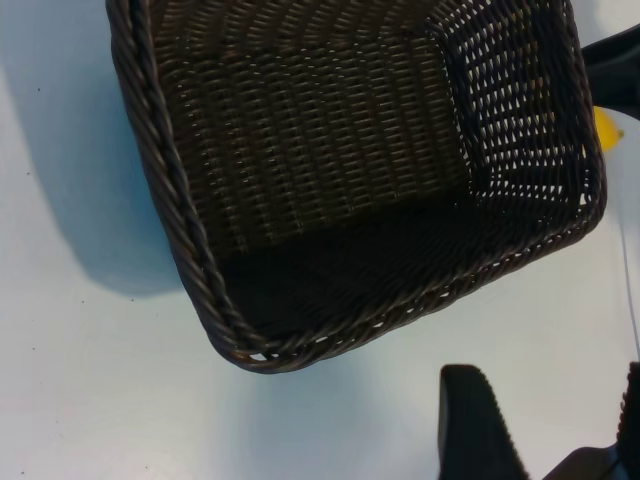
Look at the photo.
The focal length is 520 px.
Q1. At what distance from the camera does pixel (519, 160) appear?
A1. about 37.9 centimeters

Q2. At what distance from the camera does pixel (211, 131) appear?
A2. about 31.0 centimeters

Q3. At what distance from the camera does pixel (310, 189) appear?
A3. about 34.7 centimeters

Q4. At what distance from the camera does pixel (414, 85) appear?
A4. about 39.9 centimeters

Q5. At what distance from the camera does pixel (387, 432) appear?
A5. about 39.3 centimeters

